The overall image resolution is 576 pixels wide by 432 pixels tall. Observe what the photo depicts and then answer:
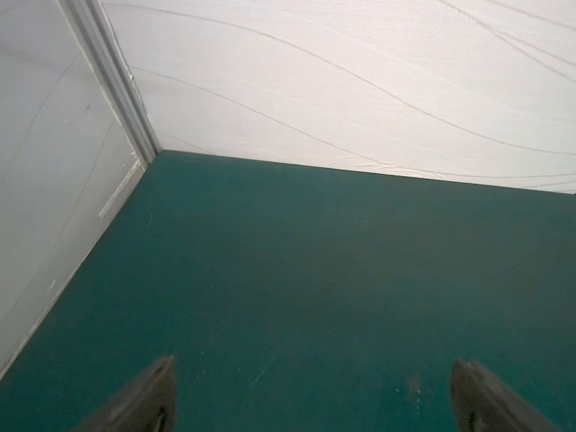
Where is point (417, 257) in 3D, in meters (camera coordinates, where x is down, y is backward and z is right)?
(0.052, -0.365, 0.175)

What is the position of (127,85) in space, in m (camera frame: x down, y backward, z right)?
(-0.191, -0.477, -0.249)

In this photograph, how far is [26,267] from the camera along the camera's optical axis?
38.3 cm

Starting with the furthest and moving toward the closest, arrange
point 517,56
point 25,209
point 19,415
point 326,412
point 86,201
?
1. point 86,201
2. point 25,209
3. point 517,56
4. point 19,415
5. point 326,412

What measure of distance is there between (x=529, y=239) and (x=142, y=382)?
0.477m

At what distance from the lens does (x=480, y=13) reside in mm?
309

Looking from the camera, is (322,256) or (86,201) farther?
(86,201)

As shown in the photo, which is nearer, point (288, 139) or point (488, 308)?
point (488, 308)

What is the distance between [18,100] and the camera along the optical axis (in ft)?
1.197

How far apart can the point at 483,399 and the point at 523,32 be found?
1.356 feet

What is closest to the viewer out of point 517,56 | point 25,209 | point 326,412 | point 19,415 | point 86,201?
point 326,412

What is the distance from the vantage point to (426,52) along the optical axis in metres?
0.349

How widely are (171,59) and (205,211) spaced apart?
0.703 ft

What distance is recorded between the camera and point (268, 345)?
312 mm

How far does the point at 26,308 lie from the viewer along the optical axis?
1.255 feet

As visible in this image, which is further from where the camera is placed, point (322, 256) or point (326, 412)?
point (322, 256)

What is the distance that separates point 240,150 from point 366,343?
36.3 cm

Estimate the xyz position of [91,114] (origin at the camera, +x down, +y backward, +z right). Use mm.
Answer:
(-141, -457, -288)

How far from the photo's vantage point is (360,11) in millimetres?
339

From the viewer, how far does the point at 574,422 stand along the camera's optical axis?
0.241 meters

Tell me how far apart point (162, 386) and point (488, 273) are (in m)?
0.390

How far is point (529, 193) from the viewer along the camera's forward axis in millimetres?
419
